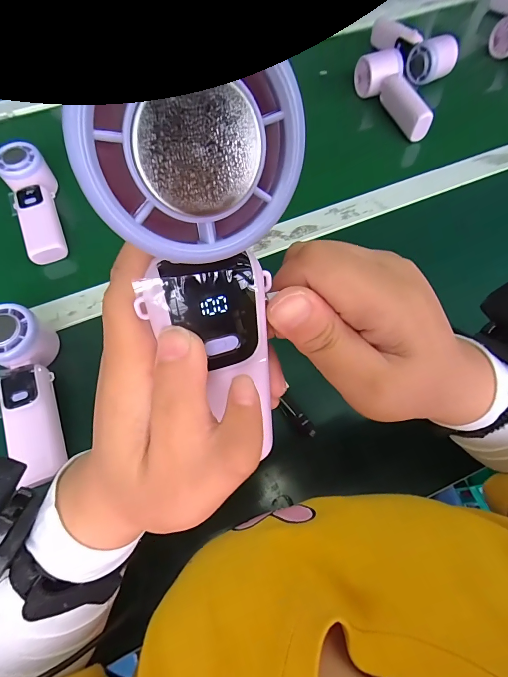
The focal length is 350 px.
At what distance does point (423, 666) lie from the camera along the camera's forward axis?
156 millimetres

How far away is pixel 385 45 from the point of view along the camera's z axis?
62.2cm

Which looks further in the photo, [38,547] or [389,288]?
[38,547]

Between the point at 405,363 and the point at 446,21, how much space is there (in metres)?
1.20

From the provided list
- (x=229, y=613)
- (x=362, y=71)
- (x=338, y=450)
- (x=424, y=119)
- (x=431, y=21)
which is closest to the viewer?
(x=229, y=613)

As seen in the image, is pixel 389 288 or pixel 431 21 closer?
pixel 389 288

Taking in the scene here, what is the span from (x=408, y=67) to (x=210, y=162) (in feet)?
2.30

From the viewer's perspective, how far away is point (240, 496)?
45.2cm

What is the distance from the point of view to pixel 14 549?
0.16m

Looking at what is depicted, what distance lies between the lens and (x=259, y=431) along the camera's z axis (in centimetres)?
11.6

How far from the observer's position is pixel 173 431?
111mm

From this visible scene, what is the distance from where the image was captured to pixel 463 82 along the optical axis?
2.414 feet

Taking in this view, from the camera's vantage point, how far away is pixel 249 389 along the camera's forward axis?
118 millimetres

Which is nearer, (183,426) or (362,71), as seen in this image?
(183,426)

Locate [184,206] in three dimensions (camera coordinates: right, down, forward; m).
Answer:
(-0.017, -0.032, 0.087)

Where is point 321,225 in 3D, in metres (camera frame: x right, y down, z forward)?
(0.085, -0.143, 0.447)

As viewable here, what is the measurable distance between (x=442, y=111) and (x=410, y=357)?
0.92m

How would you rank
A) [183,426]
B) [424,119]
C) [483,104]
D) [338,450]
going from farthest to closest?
[483,104] → [424,119] → [338,450] → [183,426]

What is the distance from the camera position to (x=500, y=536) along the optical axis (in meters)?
0.20

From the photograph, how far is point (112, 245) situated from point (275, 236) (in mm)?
504

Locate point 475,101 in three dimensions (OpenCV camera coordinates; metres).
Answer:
(0.441, -0.473, 0.706)

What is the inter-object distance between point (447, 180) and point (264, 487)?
488mm

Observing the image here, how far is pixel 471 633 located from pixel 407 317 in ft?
0.48
